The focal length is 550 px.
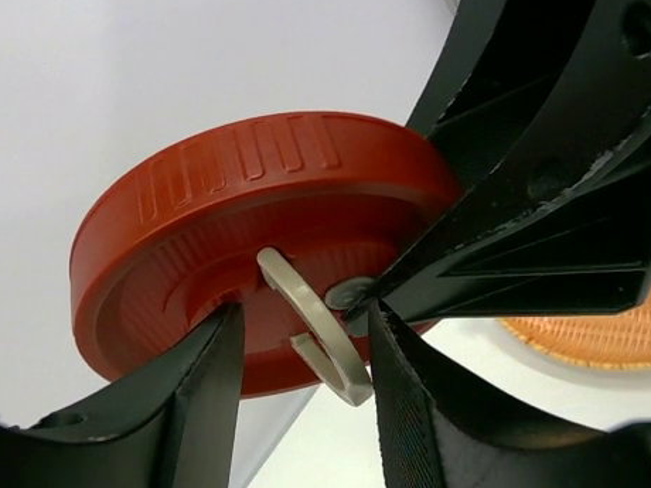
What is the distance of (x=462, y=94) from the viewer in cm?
13.6

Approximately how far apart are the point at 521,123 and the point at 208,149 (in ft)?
0.27

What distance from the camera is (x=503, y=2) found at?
11.8 cm

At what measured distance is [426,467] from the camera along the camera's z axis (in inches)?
2.92

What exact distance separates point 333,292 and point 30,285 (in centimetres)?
49.7

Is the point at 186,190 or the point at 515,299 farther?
the point at 515,299

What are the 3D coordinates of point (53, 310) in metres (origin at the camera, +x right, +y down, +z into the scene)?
(-0.285, 0.070, 0.564)

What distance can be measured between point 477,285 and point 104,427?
0.368 feet

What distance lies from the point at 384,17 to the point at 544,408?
53.1 cm

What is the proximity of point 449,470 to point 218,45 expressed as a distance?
63.1 cm

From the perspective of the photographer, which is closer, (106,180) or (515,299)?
(515,299)

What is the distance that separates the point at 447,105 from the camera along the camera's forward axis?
13.8 centimetres

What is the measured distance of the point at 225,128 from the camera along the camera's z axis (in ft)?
0.39

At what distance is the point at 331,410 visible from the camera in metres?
0.73

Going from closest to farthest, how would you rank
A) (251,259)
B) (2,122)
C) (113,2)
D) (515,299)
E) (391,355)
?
(391,355), (251,259), (515,299), (2,122), (113,2)

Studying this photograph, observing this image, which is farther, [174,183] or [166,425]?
[174,183]

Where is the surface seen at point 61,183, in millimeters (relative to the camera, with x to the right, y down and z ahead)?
(-269, -62, 549)

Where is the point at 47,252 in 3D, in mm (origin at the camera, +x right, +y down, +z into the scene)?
(-285, 9, 552)

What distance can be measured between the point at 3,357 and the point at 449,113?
558 millimetres

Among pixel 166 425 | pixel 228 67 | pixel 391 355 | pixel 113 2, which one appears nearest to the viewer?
pixel 166 425

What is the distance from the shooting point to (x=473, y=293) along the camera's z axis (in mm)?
157

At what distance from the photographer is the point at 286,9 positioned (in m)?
0.67

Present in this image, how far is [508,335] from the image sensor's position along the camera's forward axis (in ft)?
2.12
